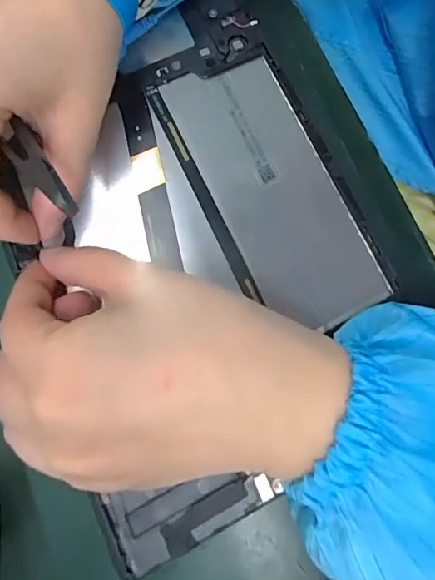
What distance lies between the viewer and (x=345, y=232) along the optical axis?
0.223 metres

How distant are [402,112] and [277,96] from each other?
199 millimetres

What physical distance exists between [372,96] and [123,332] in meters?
0.316

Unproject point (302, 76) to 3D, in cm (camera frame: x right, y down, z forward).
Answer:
(4.7, -11.8, 24.1)

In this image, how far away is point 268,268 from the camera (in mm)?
222

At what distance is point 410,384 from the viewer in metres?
0.167

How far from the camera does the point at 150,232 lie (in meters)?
0.224

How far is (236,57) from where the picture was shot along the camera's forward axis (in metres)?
0.221

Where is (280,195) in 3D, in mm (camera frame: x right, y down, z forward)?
(30, -47, 222)

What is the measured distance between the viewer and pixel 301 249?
8.78 inches

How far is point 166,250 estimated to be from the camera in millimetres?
223

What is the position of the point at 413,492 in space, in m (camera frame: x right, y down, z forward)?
(0.058, 0.053, 0.164)

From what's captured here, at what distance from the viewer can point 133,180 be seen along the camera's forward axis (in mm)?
224

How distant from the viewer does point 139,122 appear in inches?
8.75

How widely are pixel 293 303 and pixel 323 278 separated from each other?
18 millimetres

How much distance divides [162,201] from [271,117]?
0.067 metres
